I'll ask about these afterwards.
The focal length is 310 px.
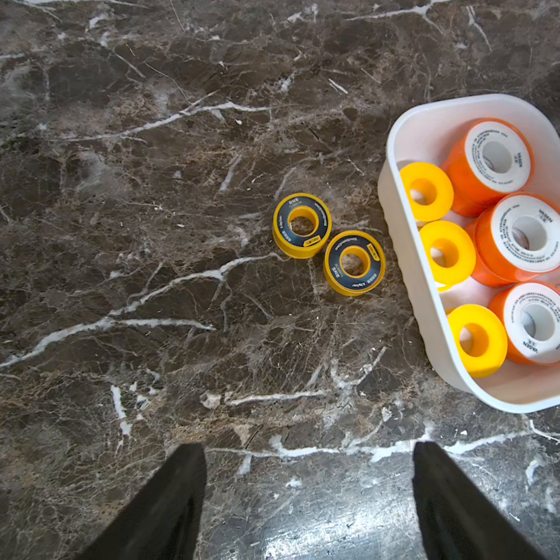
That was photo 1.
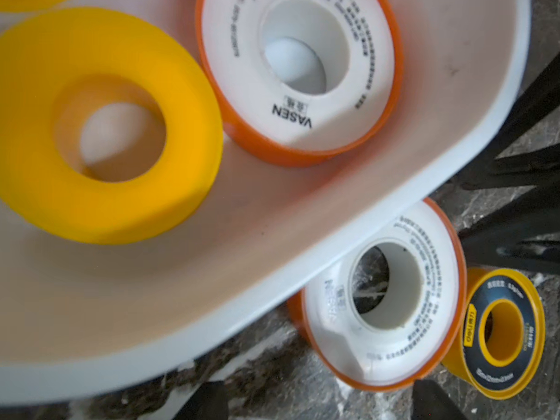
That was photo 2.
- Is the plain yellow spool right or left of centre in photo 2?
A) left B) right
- A)
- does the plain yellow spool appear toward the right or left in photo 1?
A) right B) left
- A)
